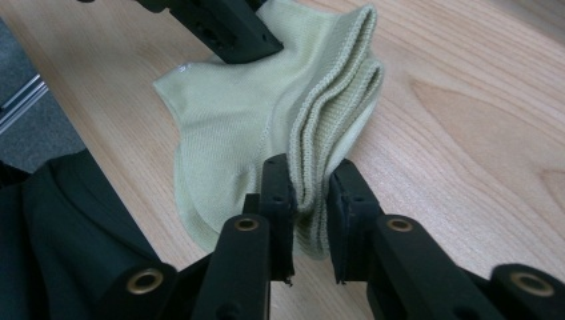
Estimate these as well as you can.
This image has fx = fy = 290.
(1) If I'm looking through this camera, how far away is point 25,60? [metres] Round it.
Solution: Approx. 1.06 m.
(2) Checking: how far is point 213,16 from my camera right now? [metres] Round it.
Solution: Approx. 0.10 m.
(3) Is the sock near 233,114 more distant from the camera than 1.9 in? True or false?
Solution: True.
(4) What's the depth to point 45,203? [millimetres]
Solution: Approx. 229 mm.
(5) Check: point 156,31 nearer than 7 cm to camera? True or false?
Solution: False.
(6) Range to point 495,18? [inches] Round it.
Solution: Approx. 5 in.
